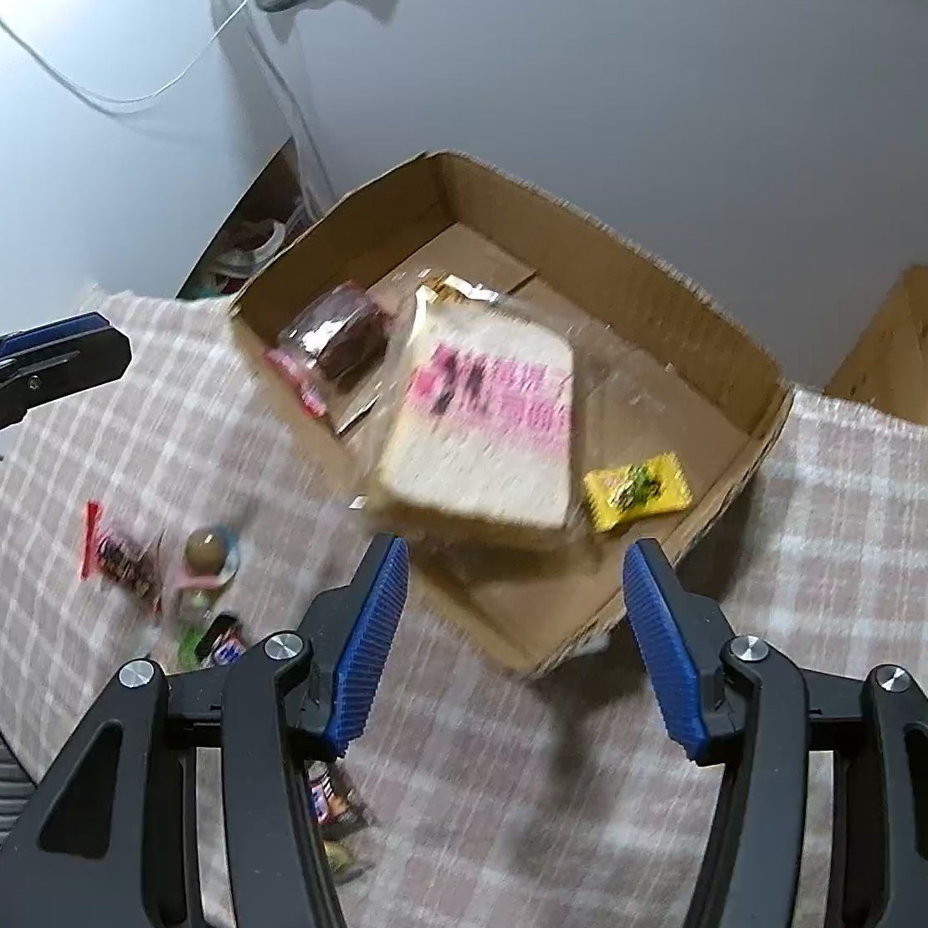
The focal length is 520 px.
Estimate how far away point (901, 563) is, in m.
0.204
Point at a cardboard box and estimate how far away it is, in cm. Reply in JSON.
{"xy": [719, 399], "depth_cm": 24.5}
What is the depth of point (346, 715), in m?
0.067
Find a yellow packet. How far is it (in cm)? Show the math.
Location: (626, 494)
Edge pixels: (629, 465), (644, 516)
Apparent span = sqrt((644 - 629)^2 + (516 - 465)^2) = 53 px
Physical span ≈ 2.5 cm
Depth = focal length * physical span / apparent span = 520 * 2.5 / 53 = 24.5 cm
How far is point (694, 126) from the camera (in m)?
0.521
